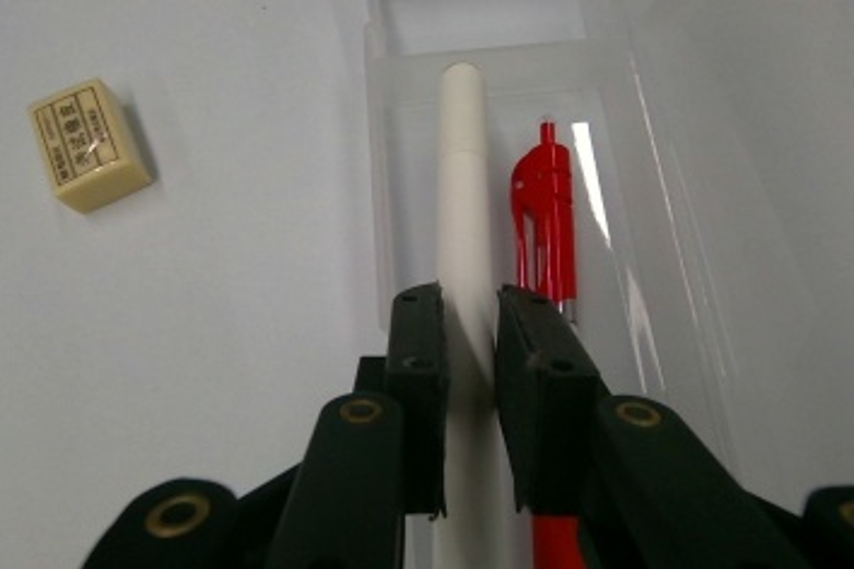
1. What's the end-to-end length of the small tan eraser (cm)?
The maximum extent of the small tan eraser is roughly 3.4 centimeters.
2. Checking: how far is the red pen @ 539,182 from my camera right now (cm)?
Measured from the camera, the red pen @ 539,182 is 13.9 centimeters away.
